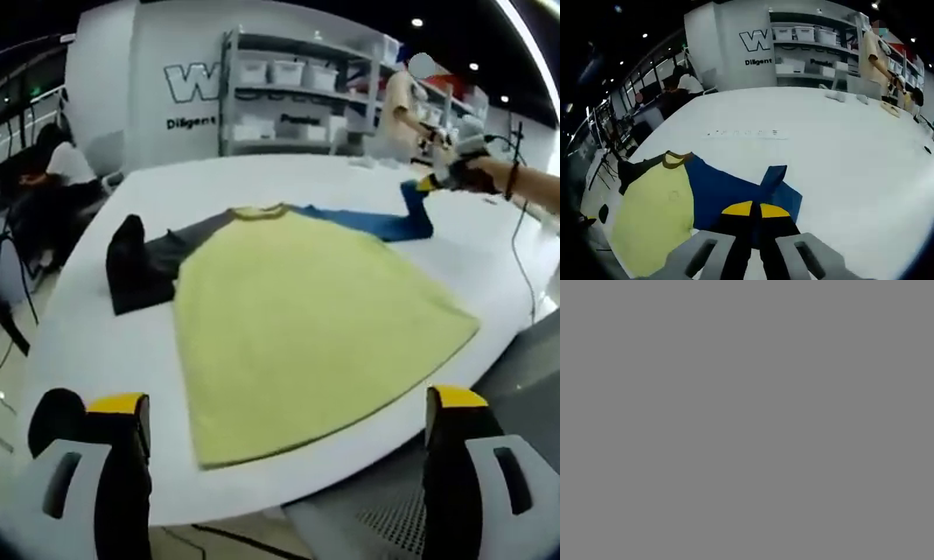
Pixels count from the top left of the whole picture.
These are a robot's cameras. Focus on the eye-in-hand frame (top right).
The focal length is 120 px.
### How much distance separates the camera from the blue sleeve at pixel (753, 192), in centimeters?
23.1 cm

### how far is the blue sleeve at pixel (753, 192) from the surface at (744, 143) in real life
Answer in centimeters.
16.3 cm

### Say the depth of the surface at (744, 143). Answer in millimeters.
357 mm

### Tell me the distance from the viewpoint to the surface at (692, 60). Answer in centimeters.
174.5 cm

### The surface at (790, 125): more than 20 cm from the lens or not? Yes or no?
yes

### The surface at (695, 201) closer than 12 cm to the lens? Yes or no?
no

